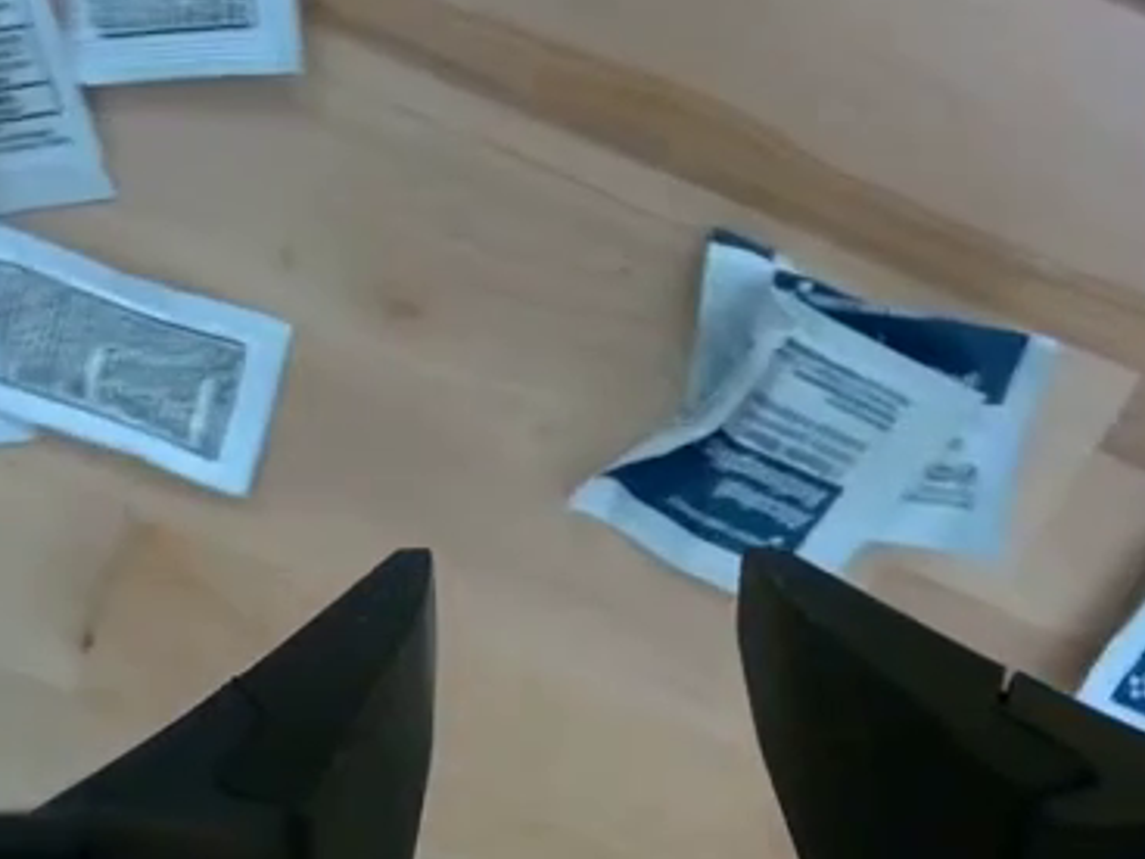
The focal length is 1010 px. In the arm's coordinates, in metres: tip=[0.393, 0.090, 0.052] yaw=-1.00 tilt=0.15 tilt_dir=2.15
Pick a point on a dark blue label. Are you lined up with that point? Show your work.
Dark blue label: at (738, 499)
Going straight down, the gripper lands at: (635, 424)
Gap right in the image ≈ 0.018 m
Gap up in the image ≈ -0.011 m
Image right, in the arm's axes = (cos(yaw), sin(yaw)) = (cos(-1.00), sin(-1.00)) = (0.540, -0.841)
Image up, in the arm's axes = (-sin(yaw), cos(yaw)) = (0.841, 0.540)
Move = gap right × image right + gap up × image up = 0.018 × (0.540, -0.841) + (-0.011) × (0.841, 0.540) = (0.000, -0.021) m
New position = tip + move = (0.393, 0.090) + (0.000, -0.021) = (0.393, 0.069) m
Distance to move = √(0.000² + (-0.021)²) = 0.021 m
Lined up (within 0.02 m)? 0.021 ≥ 0.02, so no
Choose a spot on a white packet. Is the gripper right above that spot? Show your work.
White packet: at (116, 359)
Going straight down, the gripper lands at: (635, 424)
Gap right in the image ≈ -0.085 m
Gap up in the image ≈ 0.008 m
Image right, in the arm's axes = (cos(yaw), sin(yaw)) = (cos(-1.00), sin(-1.00)) = (0.540, -0.841)
Image up, in the arm's axes = (-sin(yaw), cos(yaw)) = (0.841, 0.540)
Move = gap right × image right + gap up × image up = -0.085 × (0.540, -0.841) + 0.008 × (0.841, 0.540) = (-0.039, 0.076) m
New position = tip + move = (0.393, 0.090) + (-0.039, 0.076) = (0.354, 0.166) m
Distance to move = √((-0.039)² + 0.076²) = 0.085 m
Lined up (within 0.02 m)? 0.085 ≥ 0.02, so no
